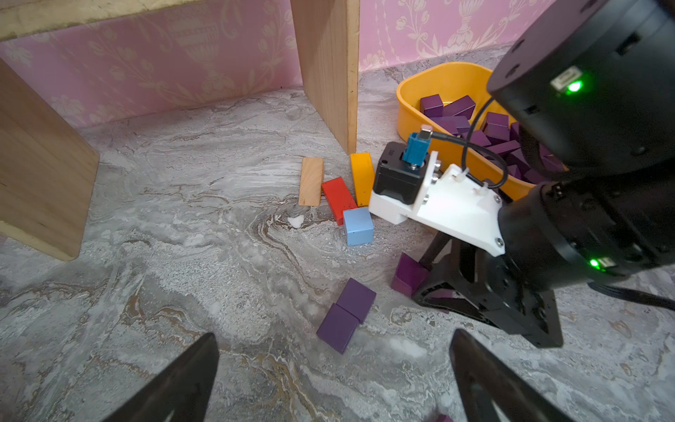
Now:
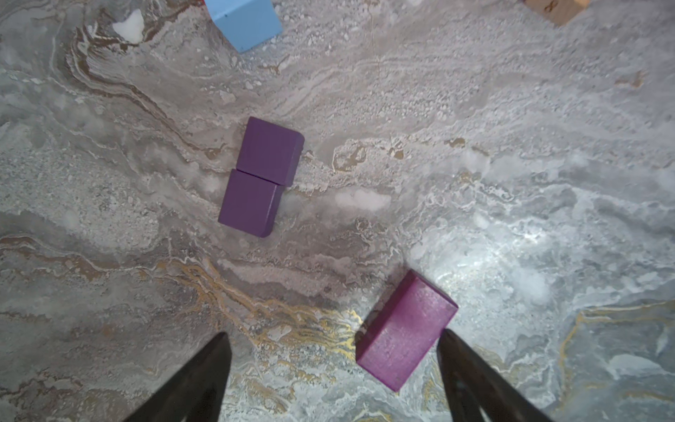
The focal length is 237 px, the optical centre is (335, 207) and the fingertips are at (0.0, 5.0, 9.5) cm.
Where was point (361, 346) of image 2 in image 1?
out of view
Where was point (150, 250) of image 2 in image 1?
[257, 344]
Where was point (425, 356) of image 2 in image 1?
out of view
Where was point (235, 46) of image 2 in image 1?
[348, 242]
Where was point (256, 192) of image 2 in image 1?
[345, 321]
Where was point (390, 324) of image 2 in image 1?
out of view
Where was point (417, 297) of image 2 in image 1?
out of view
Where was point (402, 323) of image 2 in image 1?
out of view
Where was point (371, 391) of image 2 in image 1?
out of view
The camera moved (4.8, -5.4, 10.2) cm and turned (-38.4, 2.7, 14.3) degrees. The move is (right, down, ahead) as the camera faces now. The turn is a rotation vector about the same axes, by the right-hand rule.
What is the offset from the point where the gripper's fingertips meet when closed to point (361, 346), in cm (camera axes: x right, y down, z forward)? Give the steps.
Match in image 1: out of view, so can't triangulate
Depth ≈ 14.3 cm
Right of the camera ≈ 1.6 cm
Down from the camera ≈ 7.9 cm
From the fingertips = (right, down, depth) - fingertips = (1.6, 7.9, 14.3) - (0.0, 5.0, 9.5) = (1.6, 2.9, 4.8) cm
Between the fingers? no
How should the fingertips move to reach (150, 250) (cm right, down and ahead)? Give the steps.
Match in image 1: (257, 344)
Lens distortion: small
Corrected for the turn = (257, 344) rotated by (38.4, -2.7, -14.3) degrees = (270, 188)
Shift in x = 270 - 150 = 120 px
Pixels from centre = 270 - 335 = -65 px
Depth = (focal length * move right - pixels from centre * move ahead) / shift = (237 * 4.8 - (-65) * 10.2) / 120 = (1137.6 - (-663)) / 120 = 1800.6 / 120 = 15.0 cm
Right of the camera = (x - centre x) * depth / focal length = (150 - 335) * 15.0 / 237 = -11.7 cm
Down from the camera = (y - centre y) * depth / focal length = (250 - 207) * 15.0 / 237 = 2.7 cm
From the fingertips = (right, down, depth) - fingertips = (-11.7, 2.7, 15.0) - (0.0, 5.0, 9.5) = (-11.7, -2.3, 5.5) cm
Between the fingers? no
